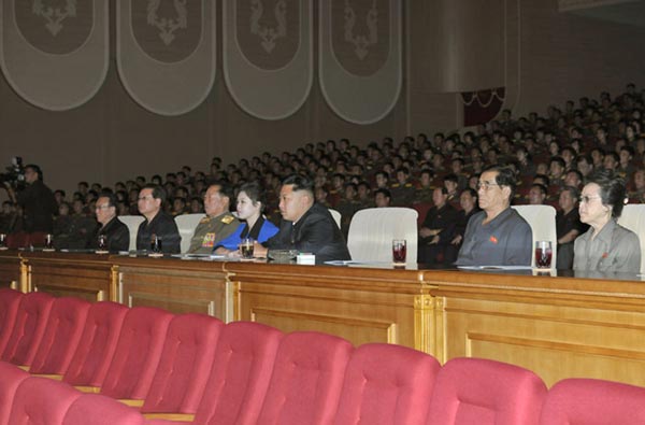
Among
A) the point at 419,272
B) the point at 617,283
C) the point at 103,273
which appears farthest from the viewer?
the point at 103,273

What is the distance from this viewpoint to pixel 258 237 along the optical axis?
5312 mm

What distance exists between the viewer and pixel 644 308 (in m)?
2.28

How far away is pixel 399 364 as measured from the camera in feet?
6.86

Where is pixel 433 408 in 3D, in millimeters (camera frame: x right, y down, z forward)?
(227, 400, 1937)

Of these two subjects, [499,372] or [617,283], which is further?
[617,283]

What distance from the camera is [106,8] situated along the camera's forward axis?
43.5ft

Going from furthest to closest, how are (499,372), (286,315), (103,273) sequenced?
(103,273), (286,315), (499,372)

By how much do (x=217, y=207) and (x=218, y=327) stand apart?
311cm

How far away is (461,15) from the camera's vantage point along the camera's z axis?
15430 millimetres

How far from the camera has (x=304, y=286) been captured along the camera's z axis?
348cm

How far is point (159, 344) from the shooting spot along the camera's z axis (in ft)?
10.2

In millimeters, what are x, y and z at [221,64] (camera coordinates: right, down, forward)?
(-1524, -2250, 14375)

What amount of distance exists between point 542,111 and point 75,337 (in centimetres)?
1227

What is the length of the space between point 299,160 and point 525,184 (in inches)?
183

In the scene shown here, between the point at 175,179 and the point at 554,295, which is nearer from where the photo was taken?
the point at 554,295

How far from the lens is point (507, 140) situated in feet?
37.7

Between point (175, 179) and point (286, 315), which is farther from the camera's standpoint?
point (175, 179)

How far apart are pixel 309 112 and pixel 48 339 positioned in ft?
38.6

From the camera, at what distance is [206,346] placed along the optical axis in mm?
2828

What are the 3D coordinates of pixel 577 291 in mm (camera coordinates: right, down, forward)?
(656, 202, 2438)

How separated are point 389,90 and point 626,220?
1179 cm

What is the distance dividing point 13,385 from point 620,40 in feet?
50.3
